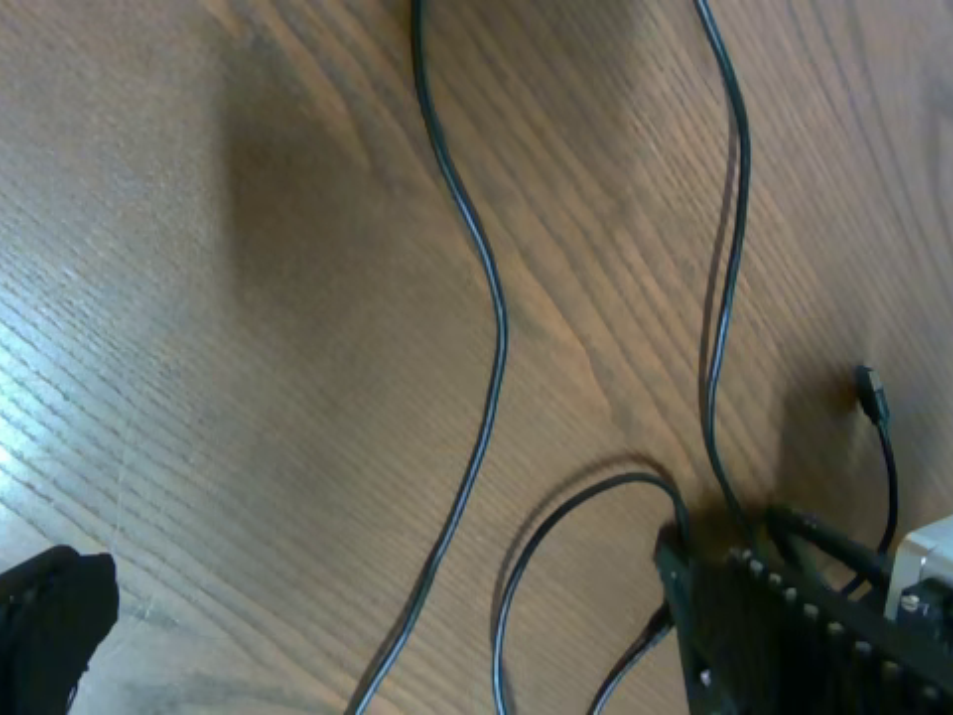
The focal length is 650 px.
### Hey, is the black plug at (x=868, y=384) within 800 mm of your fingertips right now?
Yes

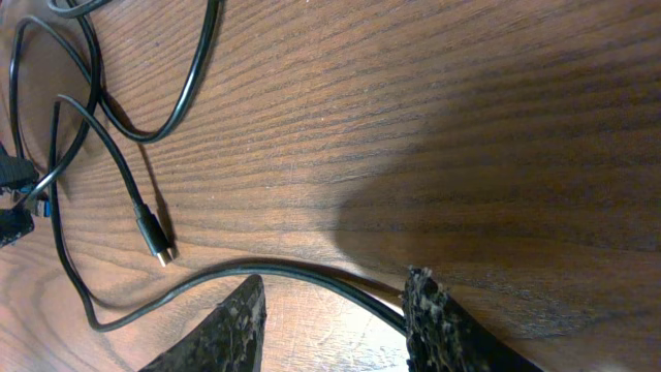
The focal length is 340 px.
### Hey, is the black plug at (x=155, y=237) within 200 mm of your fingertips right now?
Yes

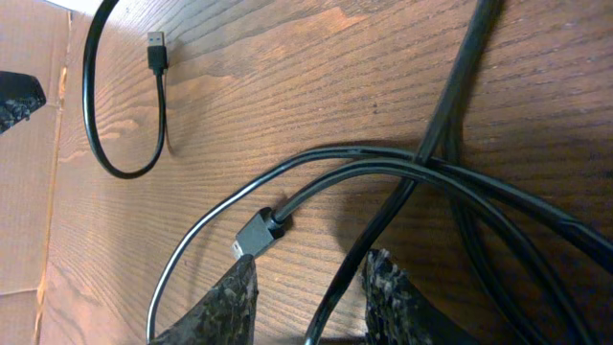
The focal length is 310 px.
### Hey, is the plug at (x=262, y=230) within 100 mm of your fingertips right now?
Yes

